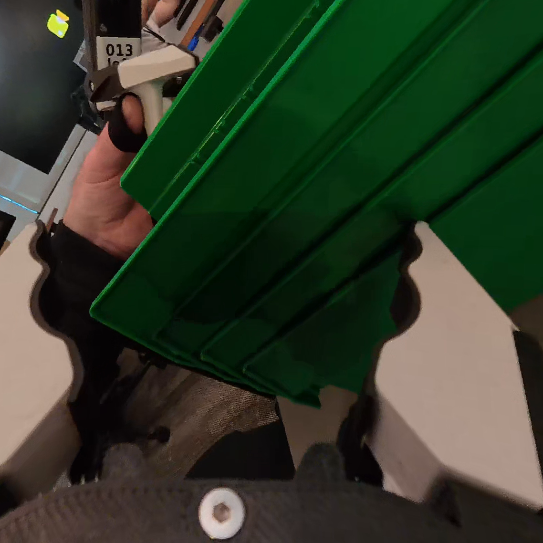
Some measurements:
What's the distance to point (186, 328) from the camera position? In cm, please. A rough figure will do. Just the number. 16
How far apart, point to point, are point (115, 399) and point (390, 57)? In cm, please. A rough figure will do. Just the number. 239
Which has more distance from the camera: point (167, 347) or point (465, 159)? point (167, 347)
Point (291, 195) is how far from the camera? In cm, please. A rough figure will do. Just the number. 13
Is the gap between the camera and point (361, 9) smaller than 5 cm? no
